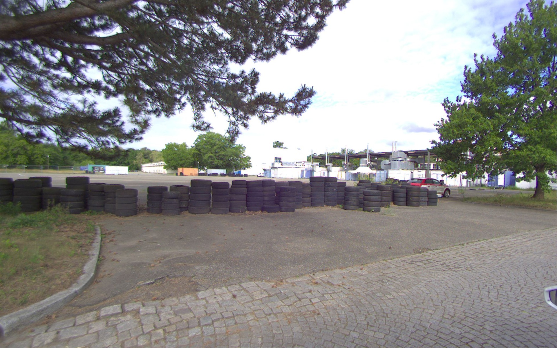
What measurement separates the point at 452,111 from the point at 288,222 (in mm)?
13146

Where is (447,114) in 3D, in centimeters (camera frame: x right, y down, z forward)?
(1150, -409, 1970)

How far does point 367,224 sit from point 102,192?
8.60 m

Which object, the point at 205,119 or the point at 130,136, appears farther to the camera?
the point at 130,136

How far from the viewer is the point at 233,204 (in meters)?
10.5

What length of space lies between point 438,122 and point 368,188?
838 cm

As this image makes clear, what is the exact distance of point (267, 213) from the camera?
9.98m

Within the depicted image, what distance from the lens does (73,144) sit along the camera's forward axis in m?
10.0

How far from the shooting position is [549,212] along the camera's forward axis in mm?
12977

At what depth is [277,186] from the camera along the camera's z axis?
1141cm

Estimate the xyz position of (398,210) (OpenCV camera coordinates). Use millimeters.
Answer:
(4675, 1336, 11363)

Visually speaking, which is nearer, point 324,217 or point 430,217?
point 324,217

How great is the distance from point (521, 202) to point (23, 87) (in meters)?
22.0

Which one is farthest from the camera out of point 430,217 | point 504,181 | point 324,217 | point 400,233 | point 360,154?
point 360,154

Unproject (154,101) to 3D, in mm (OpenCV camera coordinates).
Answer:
(-4973, -2832, 11222)

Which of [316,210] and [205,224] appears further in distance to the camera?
[316,210]

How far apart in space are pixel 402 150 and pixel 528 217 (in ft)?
179

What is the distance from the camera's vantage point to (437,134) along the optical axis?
20282 millimetres

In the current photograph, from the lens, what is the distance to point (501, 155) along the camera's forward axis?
59.5 feet

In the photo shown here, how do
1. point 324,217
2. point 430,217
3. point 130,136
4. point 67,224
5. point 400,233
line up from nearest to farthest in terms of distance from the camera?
1. point 67,224
2. point 400,233
3. point 324,217
4. point 430,217
5. point 130,136

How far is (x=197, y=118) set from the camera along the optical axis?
22.0 ft

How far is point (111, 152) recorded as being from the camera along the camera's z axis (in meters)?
10.9

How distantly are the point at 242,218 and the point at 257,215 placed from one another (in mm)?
884
